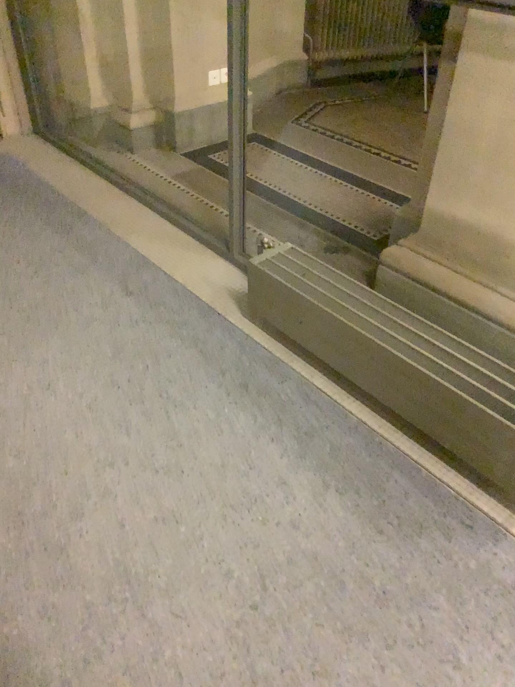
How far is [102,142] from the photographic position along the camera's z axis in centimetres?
356

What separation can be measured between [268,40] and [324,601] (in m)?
3.97

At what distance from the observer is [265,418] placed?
180cm

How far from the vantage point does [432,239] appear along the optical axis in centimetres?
216

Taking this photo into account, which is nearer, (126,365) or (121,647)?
(121,647)

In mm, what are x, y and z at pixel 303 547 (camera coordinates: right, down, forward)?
(120, 541, 1455)

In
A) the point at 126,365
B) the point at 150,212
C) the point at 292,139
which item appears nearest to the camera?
the point at 126,365

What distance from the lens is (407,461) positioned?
5.48 feet

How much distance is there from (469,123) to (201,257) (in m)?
1.24

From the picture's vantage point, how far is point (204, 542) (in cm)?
146

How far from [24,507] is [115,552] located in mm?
302

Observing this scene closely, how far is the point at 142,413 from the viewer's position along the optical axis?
1.81 metres

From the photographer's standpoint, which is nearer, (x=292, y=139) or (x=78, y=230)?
(x=78, y=230)

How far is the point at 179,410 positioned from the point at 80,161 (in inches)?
89.0

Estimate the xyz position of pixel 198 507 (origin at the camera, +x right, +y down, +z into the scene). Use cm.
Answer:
(-16, 46, 154)

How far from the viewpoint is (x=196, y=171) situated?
3342 mm

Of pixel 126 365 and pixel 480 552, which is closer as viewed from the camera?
pixel 480 552

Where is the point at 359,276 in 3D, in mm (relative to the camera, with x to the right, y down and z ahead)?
(456, -265, 2518)

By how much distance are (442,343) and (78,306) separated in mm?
1387

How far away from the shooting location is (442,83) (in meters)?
2.04

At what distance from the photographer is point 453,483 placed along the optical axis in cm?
161

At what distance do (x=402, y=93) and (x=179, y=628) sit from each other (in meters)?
4.34

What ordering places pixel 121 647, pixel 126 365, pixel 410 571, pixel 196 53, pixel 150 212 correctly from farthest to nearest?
pixel 196 53
pixel 150 212
pixel 126 365
pixel 410 571
pixel 121 647
